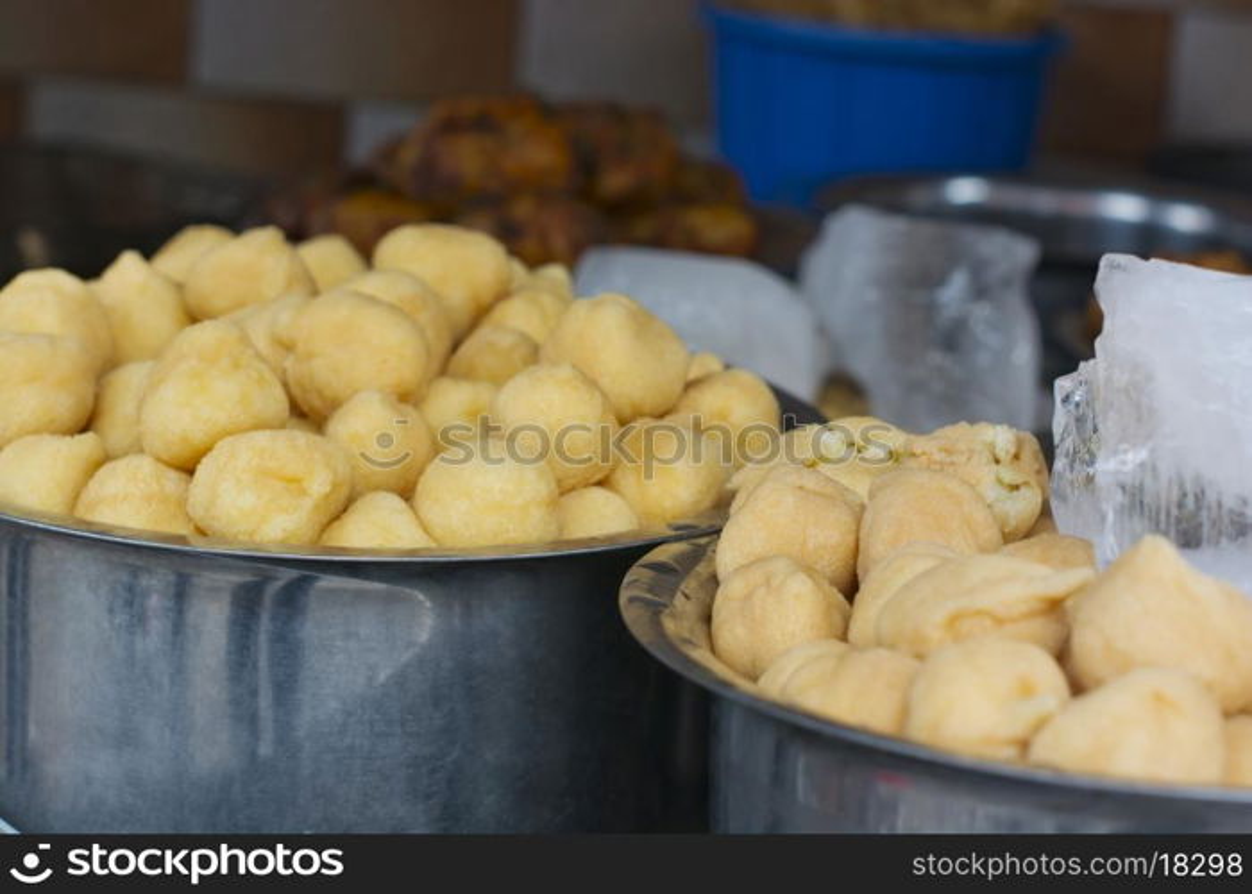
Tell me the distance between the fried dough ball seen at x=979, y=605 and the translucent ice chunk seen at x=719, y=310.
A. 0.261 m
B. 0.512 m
B
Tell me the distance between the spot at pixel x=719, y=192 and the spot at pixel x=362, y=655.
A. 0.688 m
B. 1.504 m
A
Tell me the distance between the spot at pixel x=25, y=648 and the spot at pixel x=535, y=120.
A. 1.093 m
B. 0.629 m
B
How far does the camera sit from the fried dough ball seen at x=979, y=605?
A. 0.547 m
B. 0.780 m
B
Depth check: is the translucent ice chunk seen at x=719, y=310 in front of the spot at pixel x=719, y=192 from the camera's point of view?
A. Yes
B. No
A
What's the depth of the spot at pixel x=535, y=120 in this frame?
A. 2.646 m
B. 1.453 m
B
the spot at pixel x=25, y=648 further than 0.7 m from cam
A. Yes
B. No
A
